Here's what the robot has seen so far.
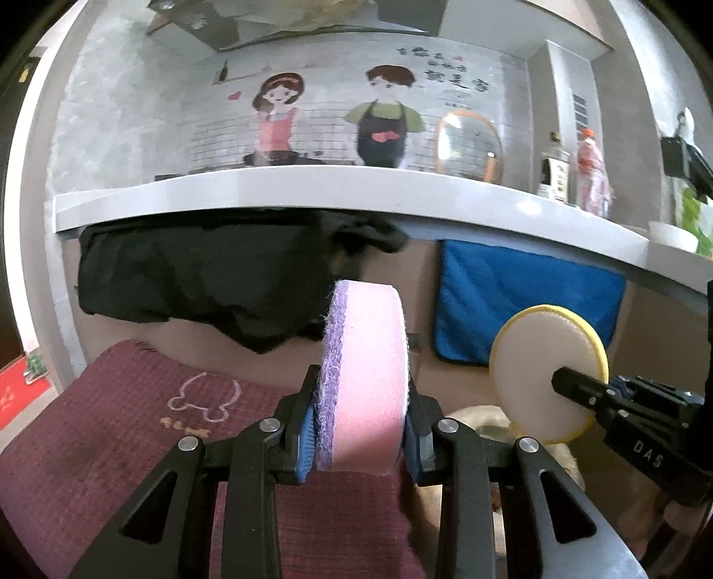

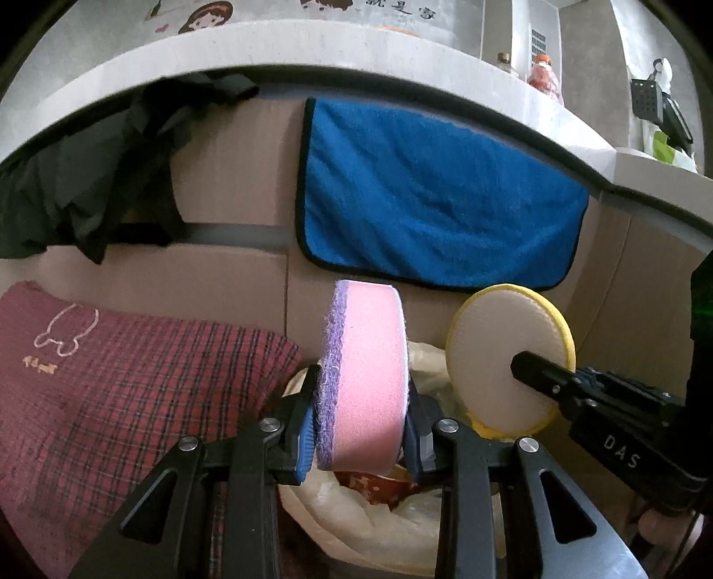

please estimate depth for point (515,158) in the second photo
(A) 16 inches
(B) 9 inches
B
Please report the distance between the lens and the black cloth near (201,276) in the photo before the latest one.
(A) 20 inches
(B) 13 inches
B
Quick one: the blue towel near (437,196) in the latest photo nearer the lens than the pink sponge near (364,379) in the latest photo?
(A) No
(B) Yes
A
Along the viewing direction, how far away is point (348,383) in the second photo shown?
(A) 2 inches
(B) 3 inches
B
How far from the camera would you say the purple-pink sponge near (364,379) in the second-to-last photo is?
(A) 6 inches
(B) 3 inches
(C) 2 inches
B
